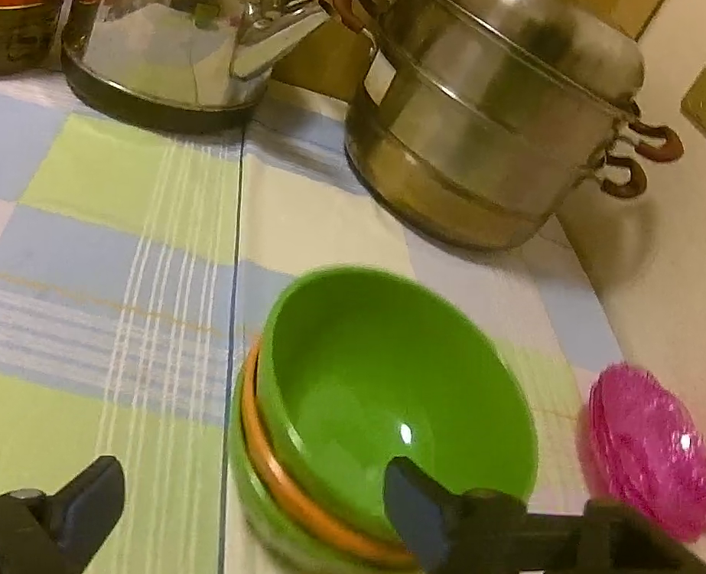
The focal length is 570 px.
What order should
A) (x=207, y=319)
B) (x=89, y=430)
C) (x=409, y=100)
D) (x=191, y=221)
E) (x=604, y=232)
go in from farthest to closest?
(x=604, y=232) → (x=409, y=100) → (x=191, y=221) → (x=207, y=319) → (x=89, y=430)

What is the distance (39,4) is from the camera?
43.7 cm

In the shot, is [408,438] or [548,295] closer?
[408,438]

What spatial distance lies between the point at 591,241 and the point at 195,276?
54.6cm

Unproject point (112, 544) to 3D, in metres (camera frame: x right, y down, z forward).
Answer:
(-0.121, 0.133, 0.253)

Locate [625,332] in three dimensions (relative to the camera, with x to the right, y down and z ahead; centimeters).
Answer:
(33.4, 4.9, 63.8)

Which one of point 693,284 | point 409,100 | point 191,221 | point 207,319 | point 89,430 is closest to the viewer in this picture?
point 89,430

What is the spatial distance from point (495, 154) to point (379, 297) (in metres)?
0.262

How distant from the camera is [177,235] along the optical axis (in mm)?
429

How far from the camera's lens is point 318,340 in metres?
0.298

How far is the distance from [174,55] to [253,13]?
81 millimetres

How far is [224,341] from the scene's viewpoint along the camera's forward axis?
0.381 metres

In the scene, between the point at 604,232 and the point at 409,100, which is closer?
the point at 409,100

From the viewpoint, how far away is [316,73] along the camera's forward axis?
68.5cm

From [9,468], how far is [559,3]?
0.541 metres

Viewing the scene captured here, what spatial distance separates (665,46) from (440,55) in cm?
41.0

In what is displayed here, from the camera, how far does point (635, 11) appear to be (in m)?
0.657

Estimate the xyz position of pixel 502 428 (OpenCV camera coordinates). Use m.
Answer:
(0.079, 0.071, 0.284)

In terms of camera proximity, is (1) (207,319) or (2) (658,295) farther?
(2) (658,295)

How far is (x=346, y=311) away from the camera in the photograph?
302 millimetres

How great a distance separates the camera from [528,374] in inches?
20.03

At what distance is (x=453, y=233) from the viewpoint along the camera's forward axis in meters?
0.560

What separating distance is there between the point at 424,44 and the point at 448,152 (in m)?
0.102
